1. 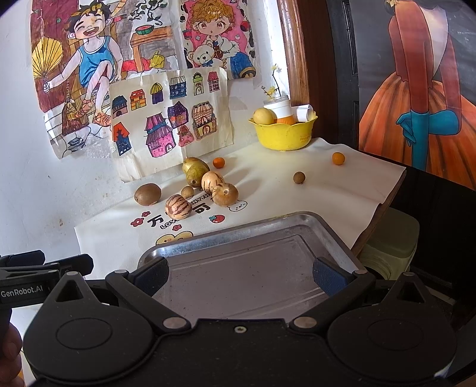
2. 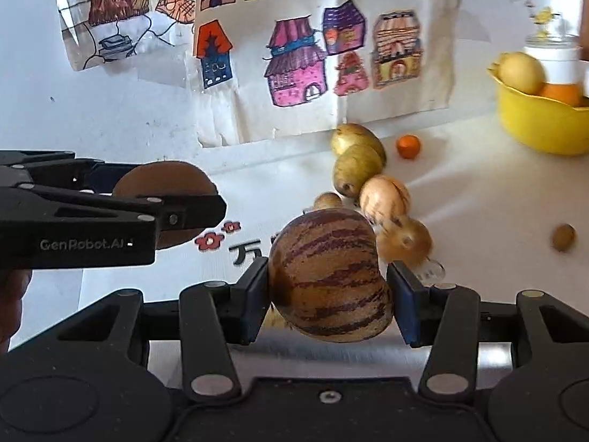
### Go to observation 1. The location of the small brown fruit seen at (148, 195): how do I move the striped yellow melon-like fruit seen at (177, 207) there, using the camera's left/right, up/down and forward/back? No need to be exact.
left 9cm, up 3cm, forward 7cm

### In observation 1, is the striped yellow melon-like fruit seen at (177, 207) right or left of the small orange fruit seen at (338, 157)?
left

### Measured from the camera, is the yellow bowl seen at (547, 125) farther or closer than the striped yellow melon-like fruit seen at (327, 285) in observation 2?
farther

